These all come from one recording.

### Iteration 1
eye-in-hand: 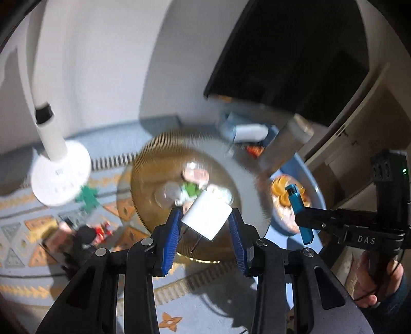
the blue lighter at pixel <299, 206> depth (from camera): 6.4 in
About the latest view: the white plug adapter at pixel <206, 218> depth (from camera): 4.0 in
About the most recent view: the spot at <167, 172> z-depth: 12.9 in

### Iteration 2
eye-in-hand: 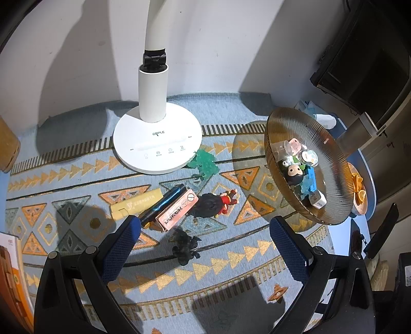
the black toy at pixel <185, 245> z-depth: 7.5 in

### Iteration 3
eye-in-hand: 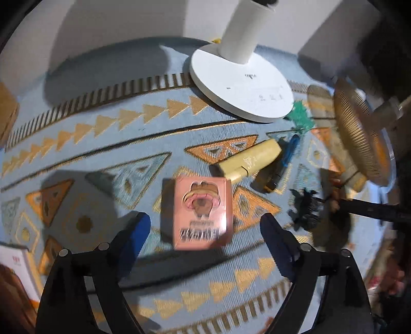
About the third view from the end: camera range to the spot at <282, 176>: 17.3 in
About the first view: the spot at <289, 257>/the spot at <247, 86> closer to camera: The spot at <289, 257>
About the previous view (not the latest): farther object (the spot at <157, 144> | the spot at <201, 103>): The spot at <201, 103>
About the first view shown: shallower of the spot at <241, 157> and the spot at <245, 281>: The spot at <245, 281>
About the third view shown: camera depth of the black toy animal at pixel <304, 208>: 6.0 in
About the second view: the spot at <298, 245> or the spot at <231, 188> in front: The spot at <298, 245>
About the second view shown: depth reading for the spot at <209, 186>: 9.9 in
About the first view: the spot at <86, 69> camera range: 7.3 in
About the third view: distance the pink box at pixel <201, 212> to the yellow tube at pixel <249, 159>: 2.7 in
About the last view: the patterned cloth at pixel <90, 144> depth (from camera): 5.0 in
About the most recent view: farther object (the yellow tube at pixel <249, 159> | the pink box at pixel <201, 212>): The yellow tube
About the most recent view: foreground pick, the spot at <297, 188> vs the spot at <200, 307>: The spot at <200, 307>
